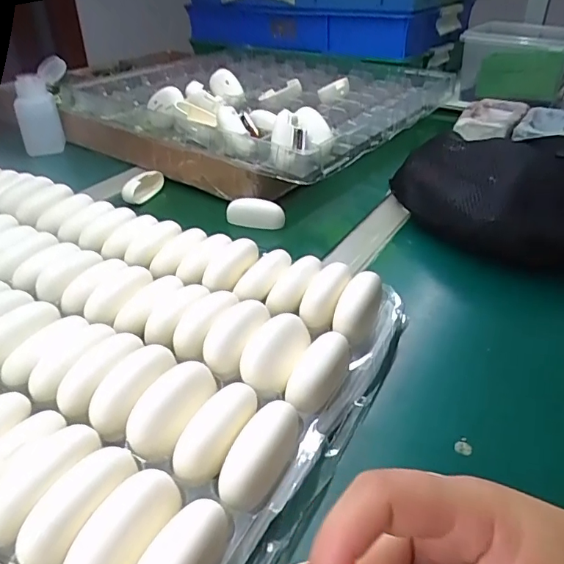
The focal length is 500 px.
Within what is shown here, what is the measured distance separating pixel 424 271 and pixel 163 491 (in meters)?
0.367

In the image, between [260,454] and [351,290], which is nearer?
[260,454]

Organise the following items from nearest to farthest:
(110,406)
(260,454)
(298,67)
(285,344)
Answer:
1. (260,454)
2. (110,406)
3. (285,344)
4. (298,67)

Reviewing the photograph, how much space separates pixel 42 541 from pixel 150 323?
0.539ft

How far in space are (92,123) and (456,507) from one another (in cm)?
68.8

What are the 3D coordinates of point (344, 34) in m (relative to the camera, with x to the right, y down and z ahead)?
(0.110, -0.440, 0.879)

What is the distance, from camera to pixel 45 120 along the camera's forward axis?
71.7 cm

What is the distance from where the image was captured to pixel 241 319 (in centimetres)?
36.6

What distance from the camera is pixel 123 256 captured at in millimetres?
455

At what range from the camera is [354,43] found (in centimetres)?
89.6

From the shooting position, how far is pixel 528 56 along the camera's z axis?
0.819 m

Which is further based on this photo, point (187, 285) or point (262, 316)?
point (187, 285)

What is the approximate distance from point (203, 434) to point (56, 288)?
0.213 meters

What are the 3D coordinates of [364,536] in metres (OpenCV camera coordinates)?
(0.026, 0.081, 0.157)

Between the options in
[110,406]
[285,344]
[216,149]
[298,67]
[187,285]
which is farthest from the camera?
[298,67]

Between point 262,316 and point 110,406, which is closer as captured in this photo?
point 110,406

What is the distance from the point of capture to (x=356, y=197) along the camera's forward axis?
0.708 m

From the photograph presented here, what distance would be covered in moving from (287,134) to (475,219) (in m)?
0.222

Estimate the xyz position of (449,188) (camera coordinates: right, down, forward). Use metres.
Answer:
(0.171, -0.096, 0.507)

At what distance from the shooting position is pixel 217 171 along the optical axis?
0.606 metres

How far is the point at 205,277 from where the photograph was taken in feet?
1.364

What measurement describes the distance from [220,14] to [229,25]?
2.6 centimetres

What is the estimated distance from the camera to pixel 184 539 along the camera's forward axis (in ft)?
0.762
